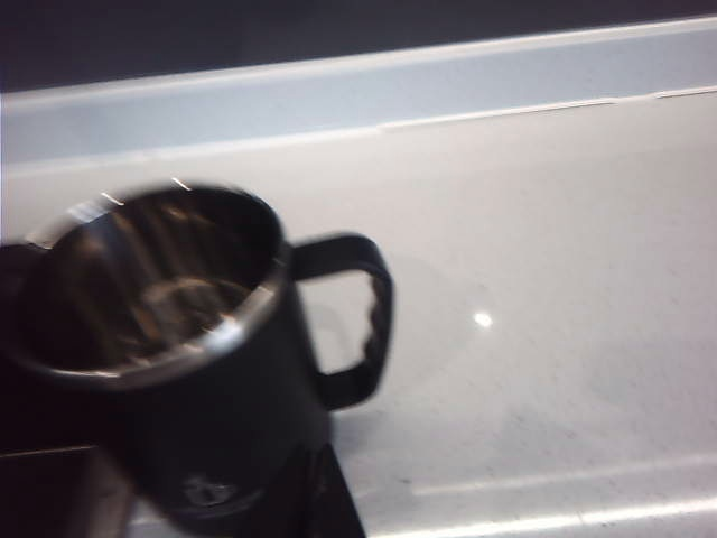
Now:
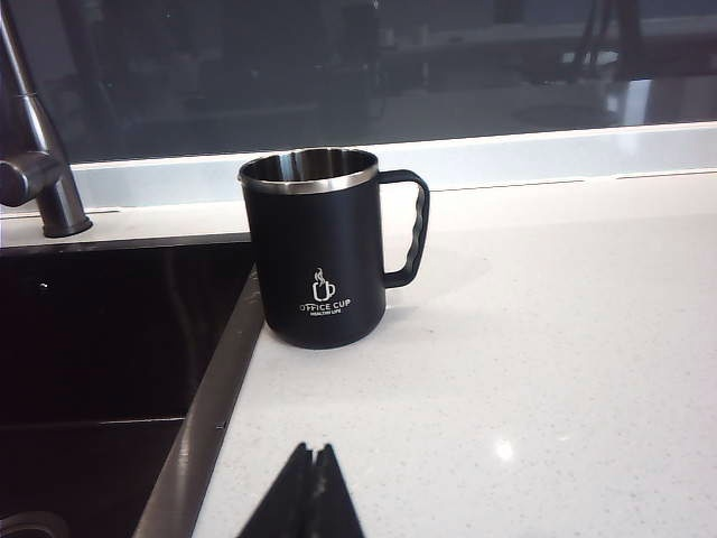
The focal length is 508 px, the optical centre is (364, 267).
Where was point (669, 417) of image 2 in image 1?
out of view
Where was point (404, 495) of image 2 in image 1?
out of view
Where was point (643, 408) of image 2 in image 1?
out of view
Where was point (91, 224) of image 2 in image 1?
out of view
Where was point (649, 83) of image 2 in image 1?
out of view
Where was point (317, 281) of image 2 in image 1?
[195, 487]
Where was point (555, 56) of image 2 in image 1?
out of view
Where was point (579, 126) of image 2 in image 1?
[612, 22]
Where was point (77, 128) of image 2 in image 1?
out of view
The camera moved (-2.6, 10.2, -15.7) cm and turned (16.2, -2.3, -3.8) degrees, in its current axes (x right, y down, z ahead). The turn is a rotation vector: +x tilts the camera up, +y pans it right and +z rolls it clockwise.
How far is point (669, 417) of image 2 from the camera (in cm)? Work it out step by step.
Match in image 1: out of view, so can't triangulate
Depth by eye ≈ 25.2 cm
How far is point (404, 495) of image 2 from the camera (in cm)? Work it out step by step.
Match in image 1: out of view, so can't triangulate
Depth by eye ≈ 22.0 cm
